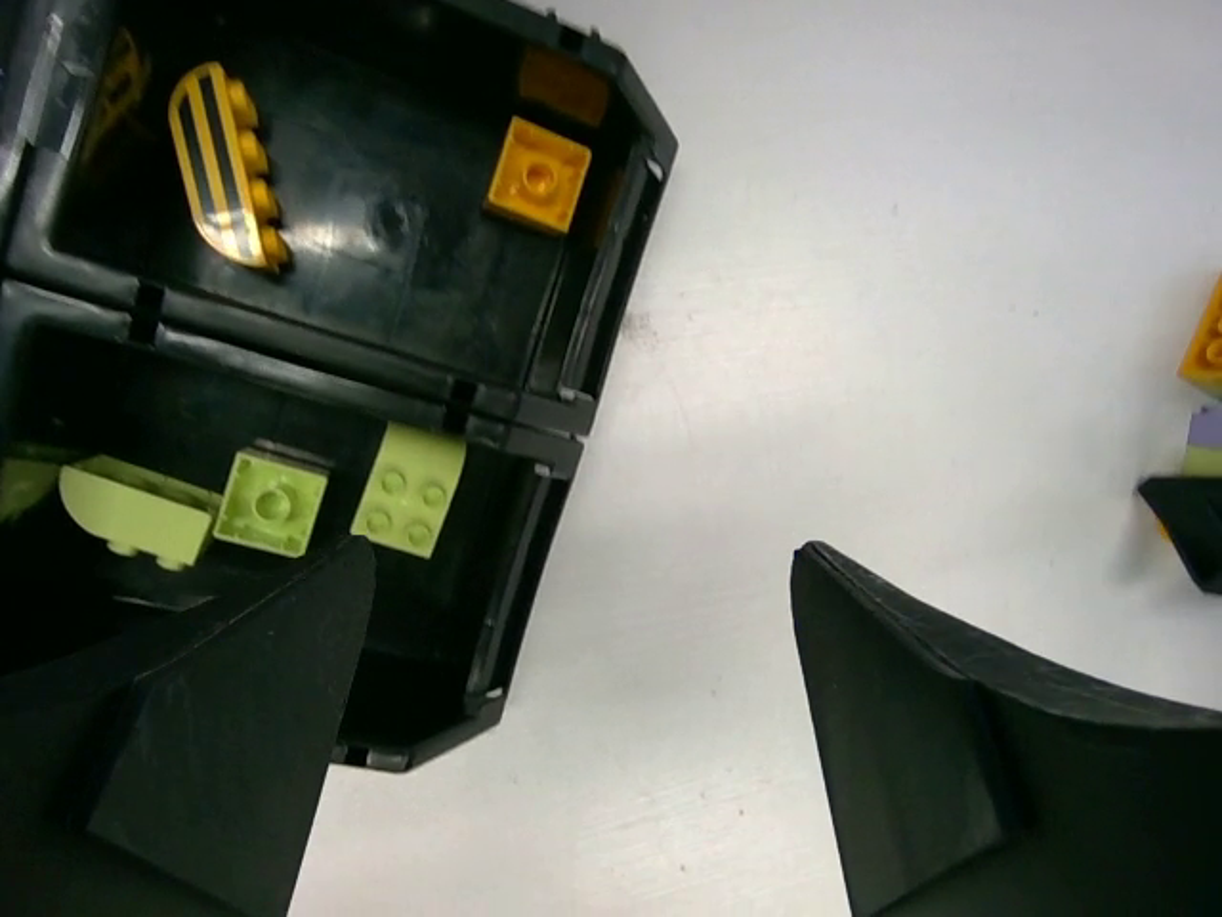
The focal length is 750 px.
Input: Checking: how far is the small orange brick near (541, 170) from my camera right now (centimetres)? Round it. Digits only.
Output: 28
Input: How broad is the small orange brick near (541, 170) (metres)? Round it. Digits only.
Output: 0.03
